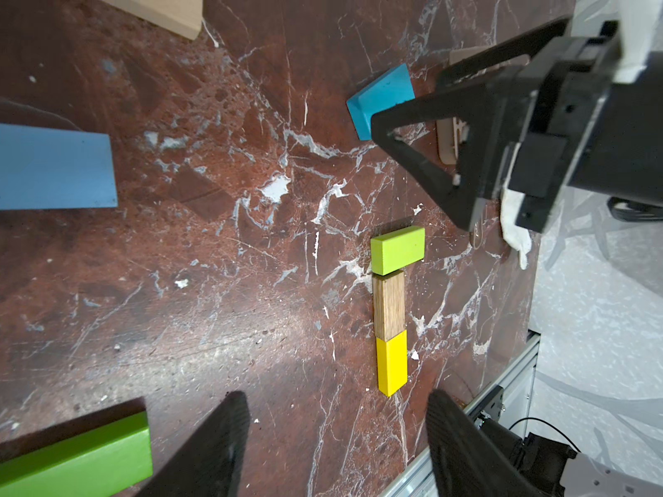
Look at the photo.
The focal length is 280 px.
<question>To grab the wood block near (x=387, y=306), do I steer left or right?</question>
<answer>right</answer>
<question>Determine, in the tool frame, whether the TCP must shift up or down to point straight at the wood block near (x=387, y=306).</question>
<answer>down</answer>
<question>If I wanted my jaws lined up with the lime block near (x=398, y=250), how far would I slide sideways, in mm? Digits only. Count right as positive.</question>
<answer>55</answer>
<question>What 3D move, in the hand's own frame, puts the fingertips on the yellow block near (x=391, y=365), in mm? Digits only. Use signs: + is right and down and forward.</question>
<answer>(53, 133, 133)</answer>
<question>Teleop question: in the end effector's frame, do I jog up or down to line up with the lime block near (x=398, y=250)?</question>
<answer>down</answer>
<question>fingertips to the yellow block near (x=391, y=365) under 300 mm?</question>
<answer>Yep</answer>
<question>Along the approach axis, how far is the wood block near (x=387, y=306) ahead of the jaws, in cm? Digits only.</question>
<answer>14.3</answer>
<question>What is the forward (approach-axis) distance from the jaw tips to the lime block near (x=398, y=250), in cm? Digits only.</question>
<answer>16.1</answer>
